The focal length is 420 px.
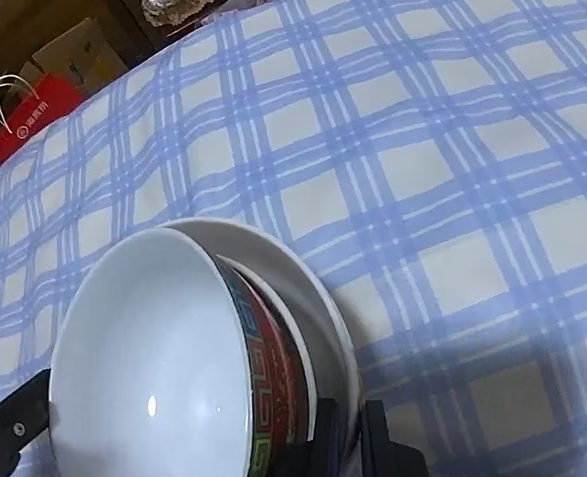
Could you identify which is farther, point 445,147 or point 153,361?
point 445,147

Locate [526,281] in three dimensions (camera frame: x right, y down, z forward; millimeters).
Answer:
(93, 15, 148)

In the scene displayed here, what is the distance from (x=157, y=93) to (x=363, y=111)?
15.7 centimetres

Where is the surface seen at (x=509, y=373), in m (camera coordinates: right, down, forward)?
(0.081, 0.049, 0.137)

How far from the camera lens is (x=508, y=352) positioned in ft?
0.46

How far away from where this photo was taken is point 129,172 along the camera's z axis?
10.55 inches

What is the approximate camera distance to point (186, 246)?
0.445 ft

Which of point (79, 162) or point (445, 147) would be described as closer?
point (445, 147)

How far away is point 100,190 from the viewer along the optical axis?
0.28 metres

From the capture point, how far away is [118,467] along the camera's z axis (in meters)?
0.14

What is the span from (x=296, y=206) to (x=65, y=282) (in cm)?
16.5

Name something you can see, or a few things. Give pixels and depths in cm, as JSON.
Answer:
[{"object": "bench", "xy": [550, 182], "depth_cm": 16.2}]

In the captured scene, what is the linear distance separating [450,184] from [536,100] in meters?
0.08

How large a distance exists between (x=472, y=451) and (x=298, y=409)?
0.241 feet

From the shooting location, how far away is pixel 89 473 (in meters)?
0.14

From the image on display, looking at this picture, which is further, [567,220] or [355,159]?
[355,159]

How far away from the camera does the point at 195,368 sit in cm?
16.0

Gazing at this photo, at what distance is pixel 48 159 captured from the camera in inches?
12.60
